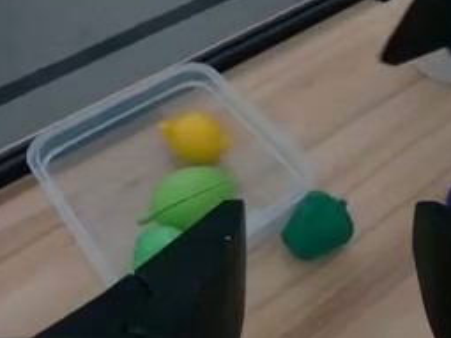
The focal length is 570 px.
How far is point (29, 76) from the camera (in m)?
1.795
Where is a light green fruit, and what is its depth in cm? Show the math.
Location: (195, 188)
Edges: (147, 222), (223, 171)
Size in the image = √((223 - 147)² + (222 - 171)²) = 92 px
Real size ≈ 7.1 cm
Distance from the camera = focal length · real size / size in the image = 570 · 7.1 / 92 = 44.0 cm
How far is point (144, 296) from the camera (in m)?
0.068
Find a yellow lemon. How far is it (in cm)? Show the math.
Location: (198, 144)
Edges: (174, 151), (219, 126)
Size in the image = √((219 - 174)² + (151 - 126)²) = 51 px
Real size ≈ 4.4 cm
Distance from the camera = focal length · real size / size in the image = 570 · 4.4 / 51 = 49.2 cm
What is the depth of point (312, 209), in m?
0.440
